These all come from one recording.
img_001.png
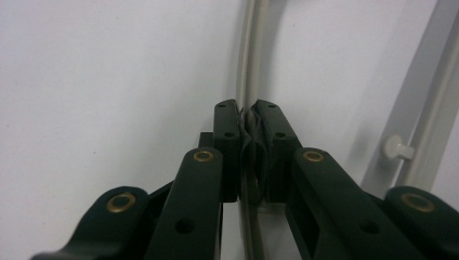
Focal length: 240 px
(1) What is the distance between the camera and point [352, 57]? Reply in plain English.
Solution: From the viewpoint of this photo, point [352, 57] is 111mm away.
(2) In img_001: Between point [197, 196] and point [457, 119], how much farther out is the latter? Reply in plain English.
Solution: With point [197, 196] set to zero depth, point [457, 119] sits at 33mm.
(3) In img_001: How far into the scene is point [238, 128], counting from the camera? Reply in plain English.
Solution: Point [238, 128] appears at a camera distance of 88mm.
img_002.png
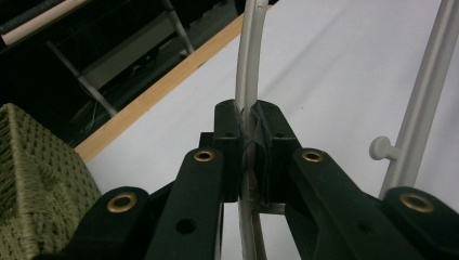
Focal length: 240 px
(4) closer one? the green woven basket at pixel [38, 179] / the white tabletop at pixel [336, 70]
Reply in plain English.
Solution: Between the green woven basket at pixel [38, 179] and the white tabletop at pixel [336, 70], the lens is nearest to the green woven basket.
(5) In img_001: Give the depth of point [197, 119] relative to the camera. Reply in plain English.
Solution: The range from the camera to point [197, 119] is 117mm.
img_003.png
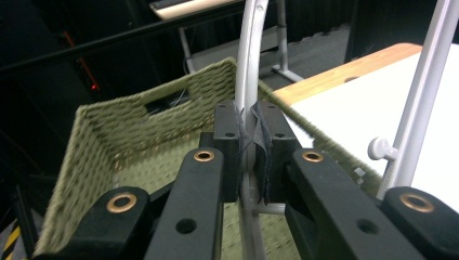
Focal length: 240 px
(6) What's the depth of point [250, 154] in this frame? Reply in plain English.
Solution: Measured from the camera, point [250, 154] is 94mm away.
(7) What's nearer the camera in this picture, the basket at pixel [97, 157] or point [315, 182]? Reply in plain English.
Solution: Of the basket at pixel [97, 157] and point [315, 182], the camera is closer to point [315, 182].
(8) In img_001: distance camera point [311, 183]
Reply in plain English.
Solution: The distance between the lens and point [311, 183] is 63mm.
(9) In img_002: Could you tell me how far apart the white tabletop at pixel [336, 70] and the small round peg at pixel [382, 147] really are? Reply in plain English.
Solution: The actual distance between the white tabletop at pixel [336, 70] and the small round peg at pixel [382, 147] is close to 267mm.
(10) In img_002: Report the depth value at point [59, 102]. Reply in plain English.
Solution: In camera coordinates, point [59, 102] has a depth of 1432mm.
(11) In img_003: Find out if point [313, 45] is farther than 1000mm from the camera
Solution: Yes
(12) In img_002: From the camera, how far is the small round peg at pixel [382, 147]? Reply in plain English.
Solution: The depth of the small round peg at pixel [382, 147] is 92mm.
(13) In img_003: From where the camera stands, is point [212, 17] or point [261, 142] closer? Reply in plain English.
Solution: Between point [212, 17] and point [261, 142], the one that comes first in depth is point [261, 142].
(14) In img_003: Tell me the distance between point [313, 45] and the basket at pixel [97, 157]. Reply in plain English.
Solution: The segment joining point [313, 45] and the basket at pixel [97, 157] has a length of 2266mm.
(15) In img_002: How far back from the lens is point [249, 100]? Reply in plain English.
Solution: The z-distance from the camera to point [249, 100] is 100mm.
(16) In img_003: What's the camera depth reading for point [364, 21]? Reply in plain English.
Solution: Along the camera's viewing axis, point [364, 21] is 1258mm out.
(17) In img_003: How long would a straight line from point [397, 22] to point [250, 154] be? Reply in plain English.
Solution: In the real scene, point [397, 22] and point [250, 154] are separated by 1478mm, point to point.
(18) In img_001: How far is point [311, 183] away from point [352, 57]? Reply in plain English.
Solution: The vector from point [311, 183] to point [352, 57] has a length of 78mm.
